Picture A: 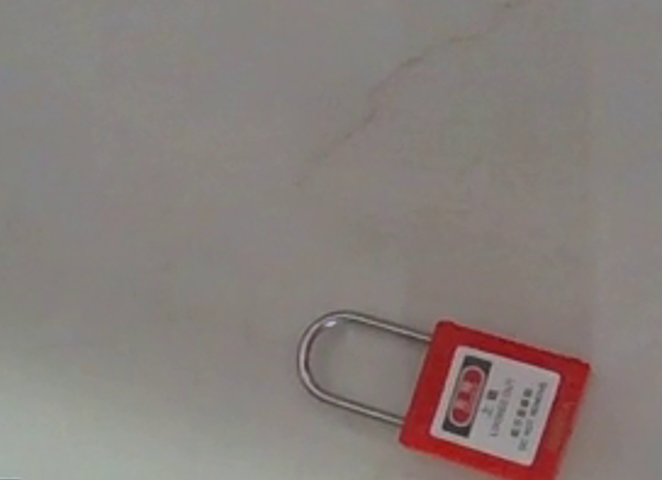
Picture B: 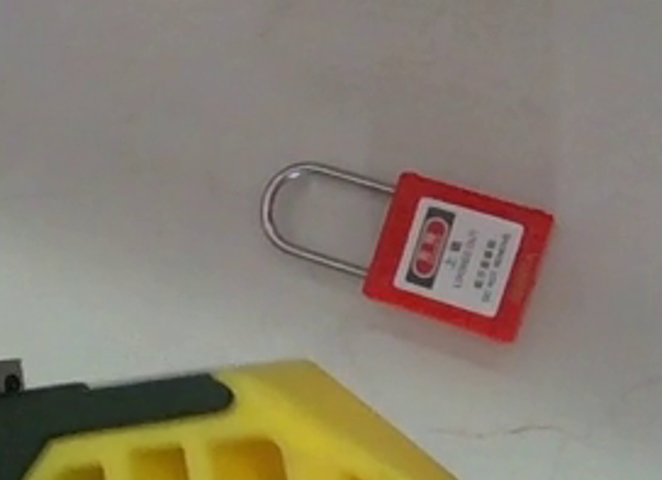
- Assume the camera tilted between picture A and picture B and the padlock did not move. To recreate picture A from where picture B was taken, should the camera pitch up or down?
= up
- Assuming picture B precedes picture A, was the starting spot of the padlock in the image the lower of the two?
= no
